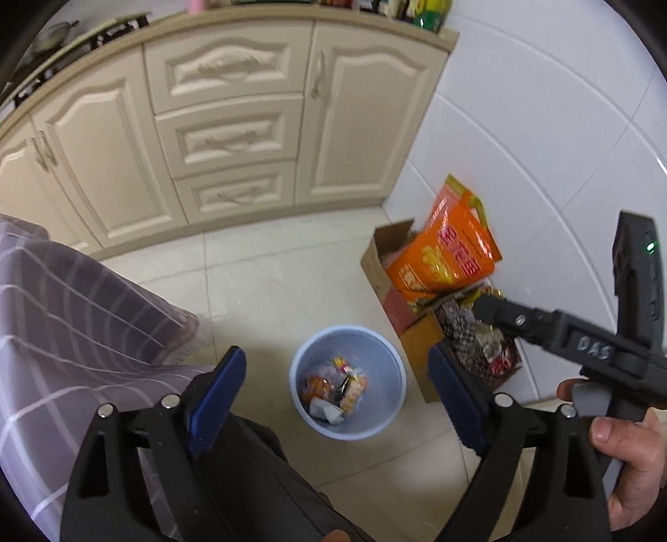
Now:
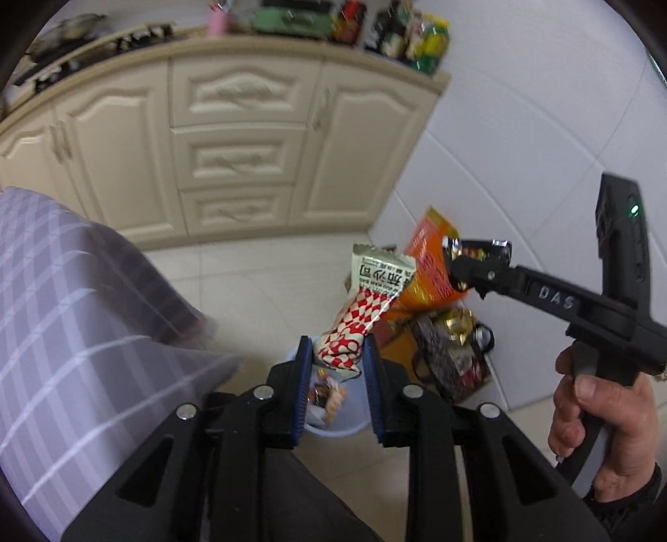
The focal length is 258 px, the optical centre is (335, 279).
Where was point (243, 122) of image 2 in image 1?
[232, 98]
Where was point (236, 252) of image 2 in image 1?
[242, 237]
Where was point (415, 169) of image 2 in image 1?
[429, 134]
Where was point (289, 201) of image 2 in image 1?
[294, 178]
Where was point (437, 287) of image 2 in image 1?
[462, 264]
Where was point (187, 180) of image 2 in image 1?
[179, 167]
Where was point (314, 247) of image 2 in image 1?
[326, 225]
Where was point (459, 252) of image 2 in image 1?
moved
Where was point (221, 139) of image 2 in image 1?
[210, 119]
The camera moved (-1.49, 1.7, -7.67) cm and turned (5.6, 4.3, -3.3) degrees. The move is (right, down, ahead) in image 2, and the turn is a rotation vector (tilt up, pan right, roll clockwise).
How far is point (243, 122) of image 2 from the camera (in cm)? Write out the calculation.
In image 1: (232, 98)
Lens distortion: too large to triangulate
Depth: about 59.1 cm
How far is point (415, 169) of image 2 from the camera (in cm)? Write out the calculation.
In image 1: (429, 134)
Lens distortion: too large to triangulate
Depth: about 85.8 cm
